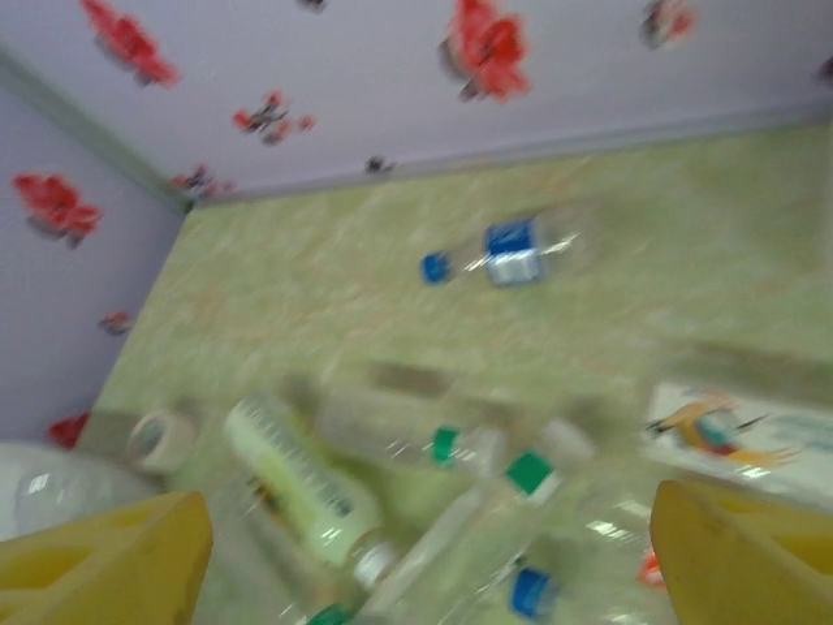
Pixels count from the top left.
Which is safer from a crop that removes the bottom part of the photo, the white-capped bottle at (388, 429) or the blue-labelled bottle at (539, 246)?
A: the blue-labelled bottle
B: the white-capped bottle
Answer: A
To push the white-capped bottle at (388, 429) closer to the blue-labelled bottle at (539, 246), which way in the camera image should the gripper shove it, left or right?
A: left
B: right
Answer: B
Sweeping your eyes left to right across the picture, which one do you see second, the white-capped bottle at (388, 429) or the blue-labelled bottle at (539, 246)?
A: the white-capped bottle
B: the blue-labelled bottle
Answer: B
